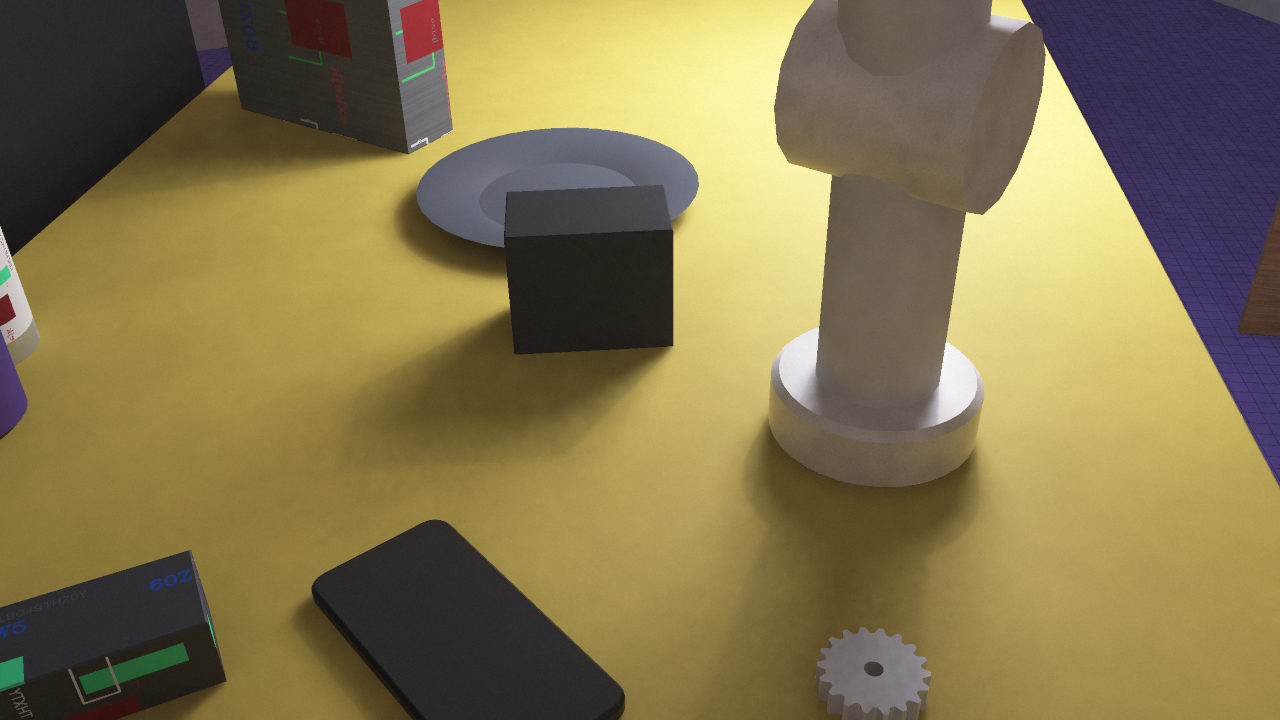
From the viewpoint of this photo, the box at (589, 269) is 64.5 centimetres away.
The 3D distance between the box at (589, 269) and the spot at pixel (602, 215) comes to 3.2 centimetres.
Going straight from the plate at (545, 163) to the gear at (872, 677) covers 53.3 centimetres.
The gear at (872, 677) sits 45.8 centimetres from the camera.
